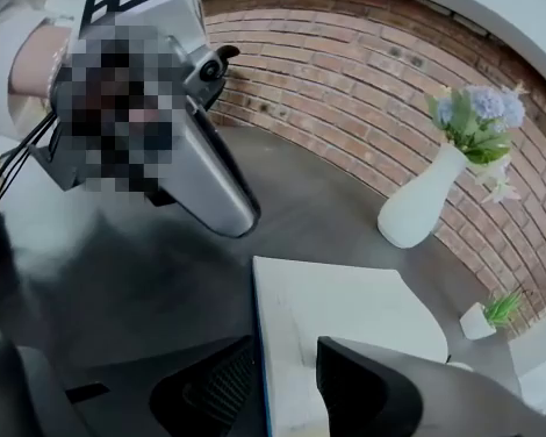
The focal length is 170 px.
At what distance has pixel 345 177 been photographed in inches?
20.97

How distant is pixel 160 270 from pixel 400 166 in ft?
2.105

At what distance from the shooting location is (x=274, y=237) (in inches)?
7.95

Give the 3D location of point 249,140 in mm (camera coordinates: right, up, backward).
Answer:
(-72, 237, -520)

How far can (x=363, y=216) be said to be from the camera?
13.26 inches

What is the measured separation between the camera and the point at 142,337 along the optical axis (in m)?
0.084

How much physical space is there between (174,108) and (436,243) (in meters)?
0.648

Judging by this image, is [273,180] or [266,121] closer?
[273,180]

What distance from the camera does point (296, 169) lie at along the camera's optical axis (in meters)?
0.430

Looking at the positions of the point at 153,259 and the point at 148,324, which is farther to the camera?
the point at 153,259

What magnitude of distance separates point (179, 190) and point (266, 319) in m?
0.110

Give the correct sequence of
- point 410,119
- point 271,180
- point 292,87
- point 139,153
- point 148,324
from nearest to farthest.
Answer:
1. point 139,153
2. point 148,324
3. point 271,180
4. point 410,119
5. point 292,87

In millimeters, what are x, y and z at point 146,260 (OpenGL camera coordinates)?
(-108, -32, -130)

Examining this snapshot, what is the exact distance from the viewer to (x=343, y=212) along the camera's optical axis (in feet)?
1.055

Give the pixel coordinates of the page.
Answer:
(336, 299)

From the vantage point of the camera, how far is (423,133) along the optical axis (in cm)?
41.0

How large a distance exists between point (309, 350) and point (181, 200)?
12.7cm

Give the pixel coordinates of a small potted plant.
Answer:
(481,320)

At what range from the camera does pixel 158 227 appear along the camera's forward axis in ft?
0.535
